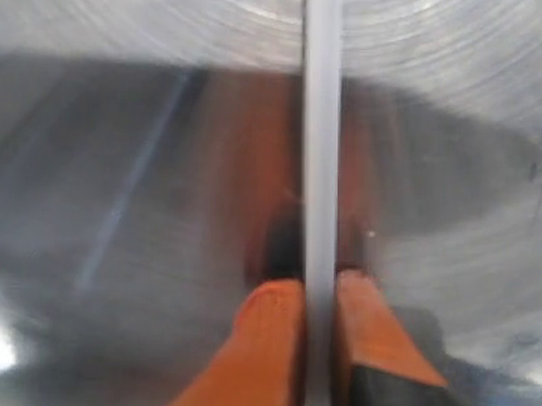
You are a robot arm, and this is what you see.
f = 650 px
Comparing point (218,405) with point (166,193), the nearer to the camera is point (218,405).
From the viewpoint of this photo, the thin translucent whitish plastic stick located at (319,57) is 10.1 centimetres away.
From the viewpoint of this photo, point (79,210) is 11.3 centimetres away.
